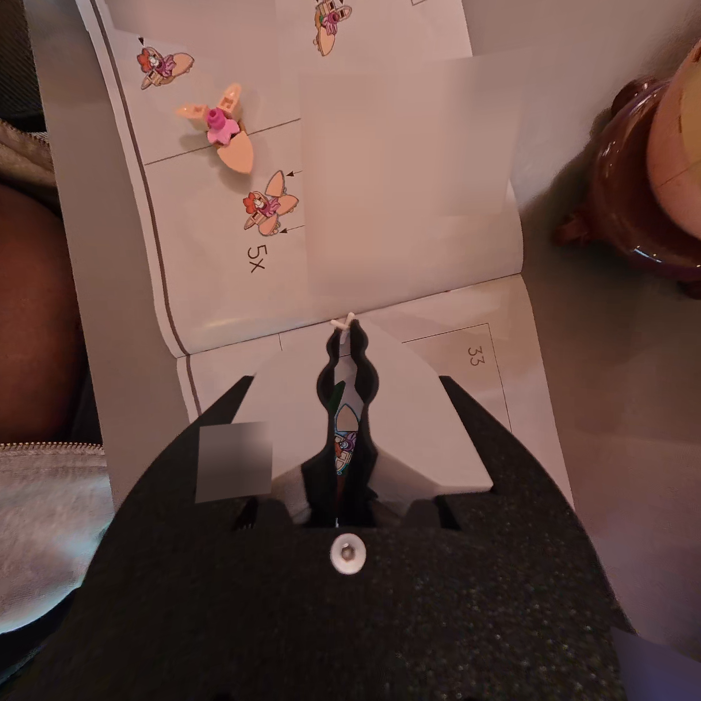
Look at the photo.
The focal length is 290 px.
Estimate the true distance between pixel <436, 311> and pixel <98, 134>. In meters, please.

0.197 meters.

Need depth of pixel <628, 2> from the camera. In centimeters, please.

13.2 centimeters.

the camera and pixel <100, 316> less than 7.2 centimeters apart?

No.

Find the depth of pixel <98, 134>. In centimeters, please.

15.3 centimeters.

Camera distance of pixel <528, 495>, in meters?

0.062 meters.

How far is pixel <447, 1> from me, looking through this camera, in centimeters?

13.8 centimeters.

